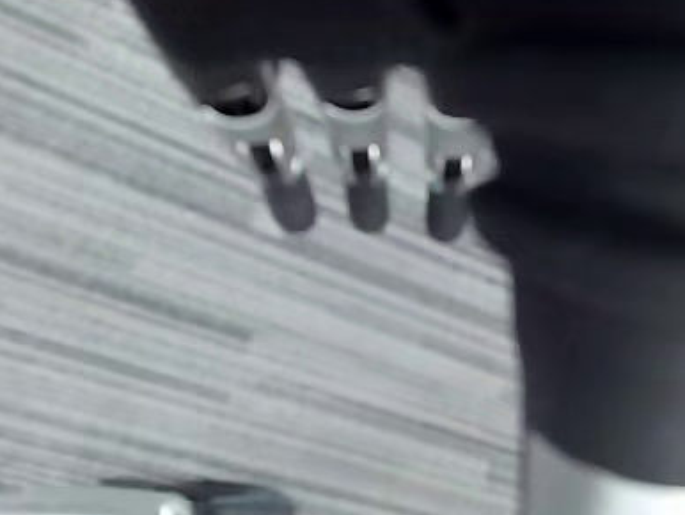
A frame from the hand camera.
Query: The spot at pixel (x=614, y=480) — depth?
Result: 6.5 cm.
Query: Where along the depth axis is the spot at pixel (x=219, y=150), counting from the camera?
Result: 66.1 cm.
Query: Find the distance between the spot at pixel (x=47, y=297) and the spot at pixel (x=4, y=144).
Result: 15.2 cm.
